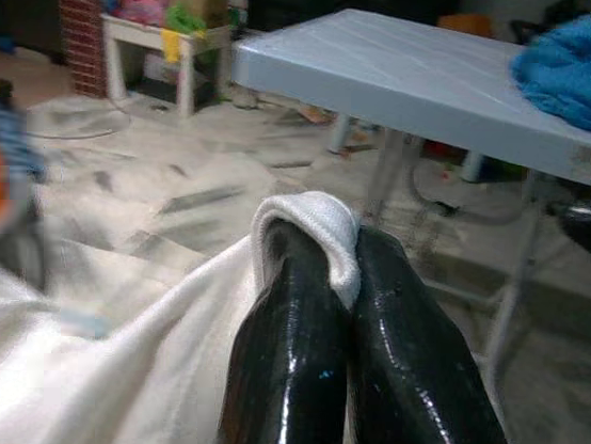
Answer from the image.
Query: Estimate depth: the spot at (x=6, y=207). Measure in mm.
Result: 463
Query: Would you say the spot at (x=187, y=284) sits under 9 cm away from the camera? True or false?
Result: False
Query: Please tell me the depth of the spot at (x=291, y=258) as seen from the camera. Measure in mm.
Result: 73
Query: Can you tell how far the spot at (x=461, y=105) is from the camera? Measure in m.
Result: 0.463
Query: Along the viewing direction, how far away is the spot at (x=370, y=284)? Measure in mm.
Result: 68
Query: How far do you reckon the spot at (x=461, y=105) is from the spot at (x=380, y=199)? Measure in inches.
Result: 19.5
